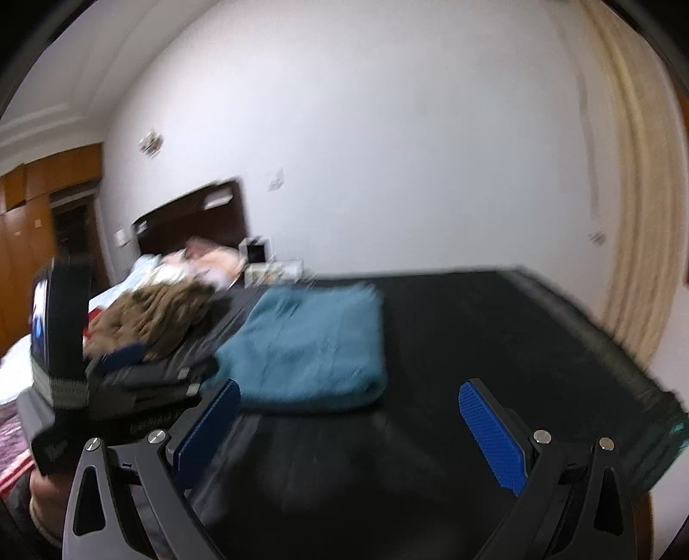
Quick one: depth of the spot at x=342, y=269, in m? 1.297 meters.
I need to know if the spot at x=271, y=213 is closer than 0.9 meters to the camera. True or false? False.
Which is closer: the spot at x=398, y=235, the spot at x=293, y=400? The spot at x=293, y=400.
